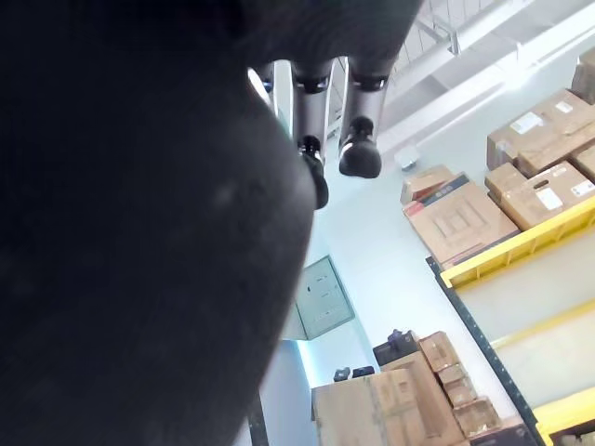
Can you tell how far point (294, 230) is from the camera (metres)? Roughly is fine. Answer in a sentence. Point (294, 230) has a depth from the camera of 0.09m.
Where along the depth axis is point (183, 331), counting from the camera (metres)? Roughly is fine. Answer in a sentence. From the lens, point (183, 331) is about 0.07m away.
Between point (450, 258) and point (218, 334), which is nearer the lens? Answer in a sentence. Out of point (218, 334) and point (450, 258), closest to the camera is point (218, 334).
What's the range from the camera to point (240, 315) (metres)? Roughly is fine. Answer in a sentence. The photo places point (240, 315) at a depth of 0.08m.
